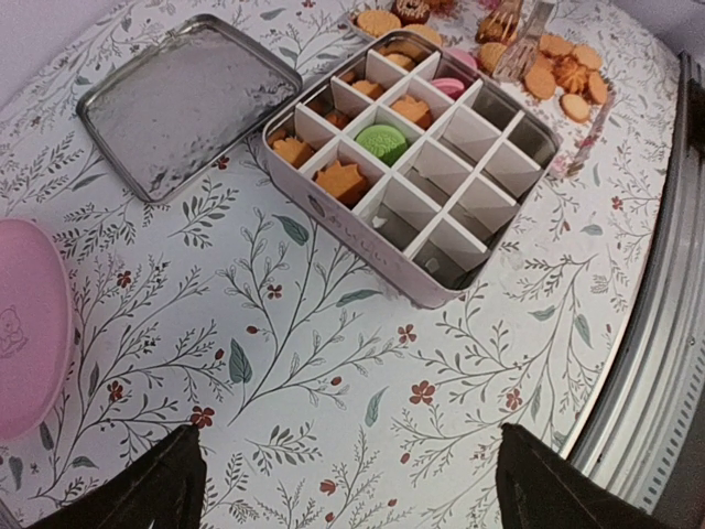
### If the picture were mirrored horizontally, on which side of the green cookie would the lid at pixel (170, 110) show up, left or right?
right

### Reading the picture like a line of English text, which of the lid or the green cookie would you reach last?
the green cookie

